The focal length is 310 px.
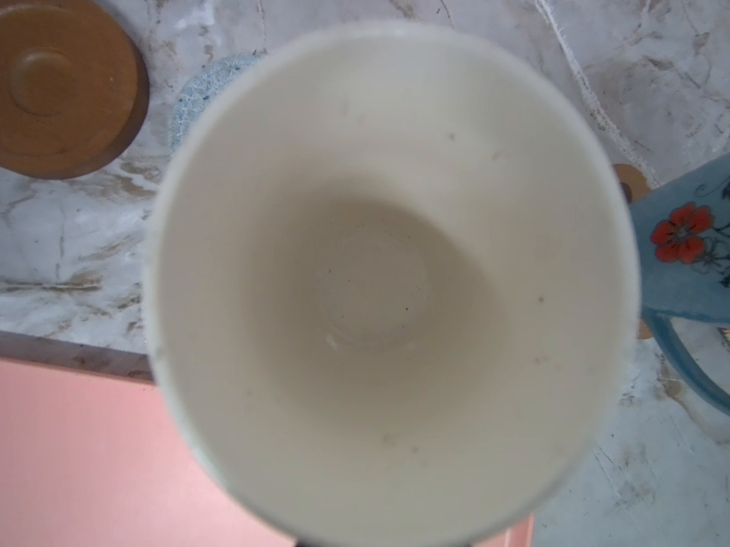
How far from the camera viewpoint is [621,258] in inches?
2.01

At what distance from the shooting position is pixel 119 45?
197 mm

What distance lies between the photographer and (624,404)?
209mm

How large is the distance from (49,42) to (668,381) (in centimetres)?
46.0

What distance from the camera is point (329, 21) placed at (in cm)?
21.5

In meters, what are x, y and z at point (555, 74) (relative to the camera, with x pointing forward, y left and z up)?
(0.221, -0.143, 0.140)

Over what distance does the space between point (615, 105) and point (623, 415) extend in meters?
0.21

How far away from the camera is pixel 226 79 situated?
0.20 m

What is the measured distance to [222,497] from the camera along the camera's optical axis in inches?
7.58

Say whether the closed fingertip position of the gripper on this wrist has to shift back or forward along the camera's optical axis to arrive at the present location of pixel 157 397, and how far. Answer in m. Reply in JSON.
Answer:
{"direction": "forward", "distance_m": 0.099}

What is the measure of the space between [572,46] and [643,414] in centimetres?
26.0

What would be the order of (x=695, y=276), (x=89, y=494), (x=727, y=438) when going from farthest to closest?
1. (x=727, y=438)
2. (x=89, y=494)
3. (x=695, y=276)

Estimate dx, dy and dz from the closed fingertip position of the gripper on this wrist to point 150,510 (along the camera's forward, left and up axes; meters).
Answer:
(0.096, 0.131, -0.082)

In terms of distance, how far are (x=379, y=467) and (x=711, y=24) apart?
1.292 ft

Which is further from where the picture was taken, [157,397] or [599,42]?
[599,42]

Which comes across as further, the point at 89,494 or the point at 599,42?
the point at 599,42

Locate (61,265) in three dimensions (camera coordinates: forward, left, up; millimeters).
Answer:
(198, 184, 5)

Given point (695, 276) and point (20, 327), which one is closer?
point (695, 276)

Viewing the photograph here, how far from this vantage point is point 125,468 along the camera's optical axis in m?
0.19

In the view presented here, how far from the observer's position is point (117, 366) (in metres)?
0.20

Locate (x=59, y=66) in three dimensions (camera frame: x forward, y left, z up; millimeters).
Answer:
(198, 187, 119)

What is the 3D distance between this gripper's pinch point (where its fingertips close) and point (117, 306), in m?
0.19

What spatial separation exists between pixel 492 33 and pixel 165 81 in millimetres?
230

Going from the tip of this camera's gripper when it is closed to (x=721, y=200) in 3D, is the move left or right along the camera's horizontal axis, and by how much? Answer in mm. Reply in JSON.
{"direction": "right", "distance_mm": 141}

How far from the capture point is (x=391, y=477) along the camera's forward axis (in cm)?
6.1

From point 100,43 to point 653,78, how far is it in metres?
0.39

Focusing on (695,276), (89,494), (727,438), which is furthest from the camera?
(727,438)
